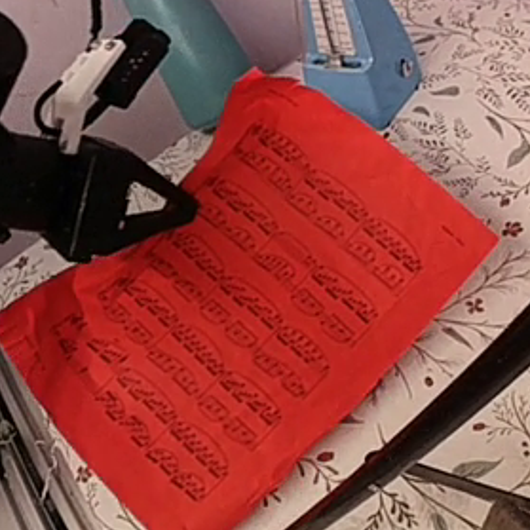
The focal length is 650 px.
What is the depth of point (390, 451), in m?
0.220
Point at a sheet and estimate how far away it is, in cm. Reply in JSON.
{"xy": [194, 358], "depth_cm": 42.1}
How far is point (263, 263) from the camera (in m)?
0.431
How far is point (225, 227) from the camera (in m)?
0.441
